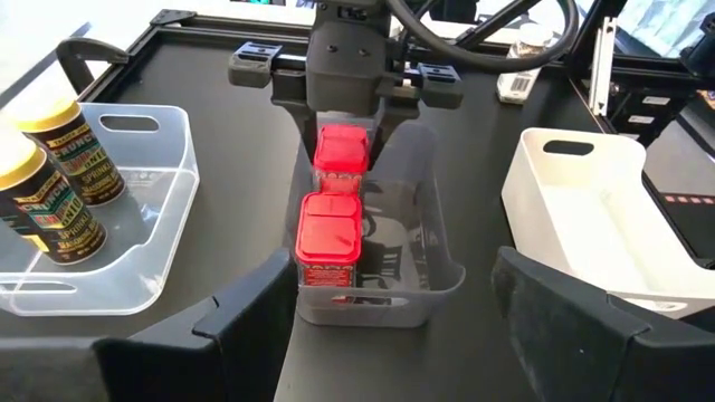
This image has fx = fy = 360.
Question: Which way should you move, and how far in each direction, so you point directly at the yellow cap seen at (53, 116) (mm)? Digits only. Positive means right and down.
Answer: (-265, -23)

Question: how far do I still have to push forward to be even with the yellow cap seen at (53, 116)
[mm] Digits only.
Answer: 205

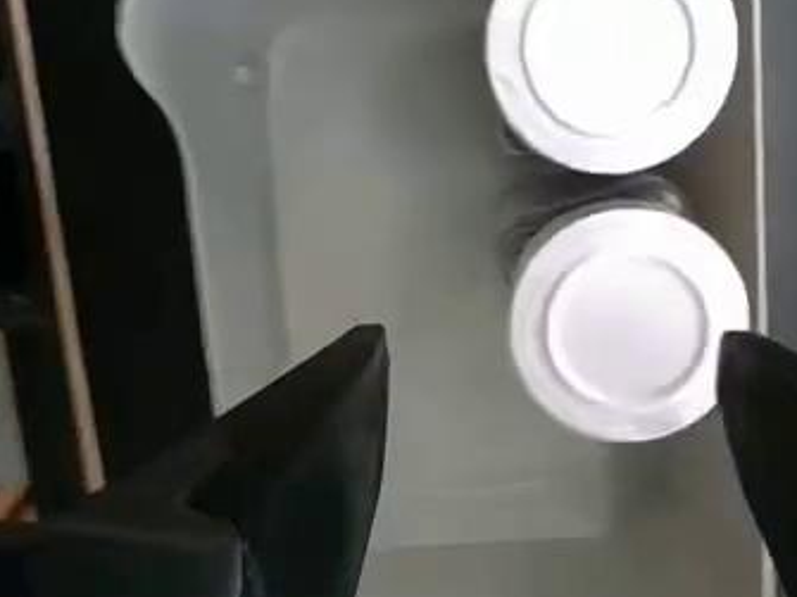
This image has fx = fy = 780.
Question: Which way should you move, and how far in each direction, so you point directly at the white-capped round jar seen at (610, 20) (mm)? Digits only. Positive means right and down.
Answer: (12, -42)

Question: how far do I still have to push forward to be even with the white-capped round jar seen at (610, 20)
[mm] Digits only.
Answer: 50

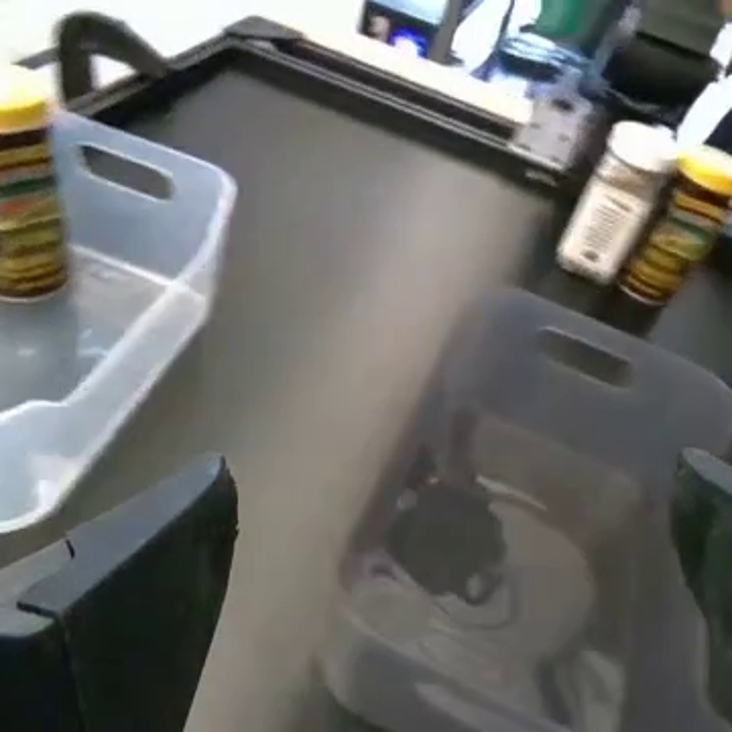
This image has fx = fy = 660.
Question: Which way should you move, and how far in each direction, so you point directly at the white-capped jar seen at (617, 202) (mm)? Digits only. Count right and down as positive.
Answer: (146, -12)

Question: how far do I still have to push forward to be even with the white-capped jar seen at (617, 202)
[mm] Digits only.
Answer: 374

